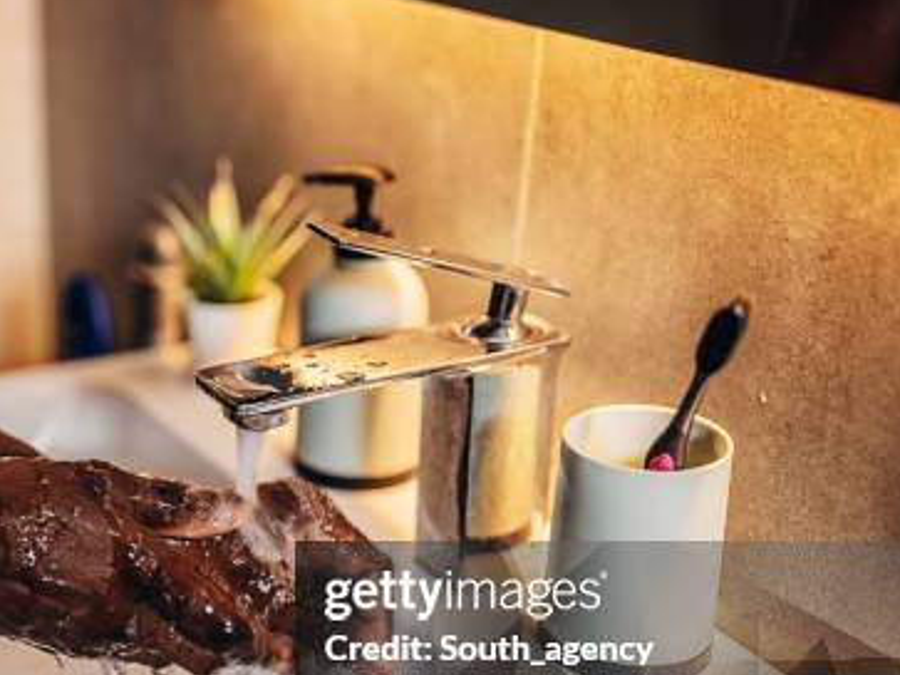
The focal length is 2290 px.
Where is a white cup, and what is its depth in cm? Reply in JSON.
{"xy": [640, 537], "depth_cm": 100.1}
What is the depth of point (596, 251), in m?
1.120
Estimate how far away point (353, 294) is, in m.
1.197
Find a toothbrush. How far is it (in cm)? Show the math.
Location: (705, 368)
Edge pixels: (658, 470), (740, 299)
Apparent span = sqrt((740 - 658)^2 + (470 - 299)^2) = 190 px
Physical span ≈ 8.0 cm
Depth = focal length * physical span / apparent span = 2290 * 8.0 / 190 = 96.4 cm
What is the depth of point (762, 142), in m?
1.009
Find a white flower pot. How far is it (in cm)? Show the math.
Location: (234, 328)
Edge pixels: (192, 338), (278, 316)
Apparent span = sqrt((278 - 192)^2 + (338 - 316)^2) = 89 px
Physical span ≈ 5.3 cm
Depth = focal length * physical span / apparent span = 2290 * 5.3 / 89 = 136.4 cm
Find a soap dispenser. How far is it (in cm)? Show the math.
Location: (348, 313)
Edge pixels: (360, 487), (363, 165)
Apparent span = sqrt((363 - 360)^2 + (487 - 165)^2) = 322 px
Physical span ≈ 17.0 cm
Depth = focal length * physical span / apparent span = 2290 * 17.0 / 322 = 120.9 cm
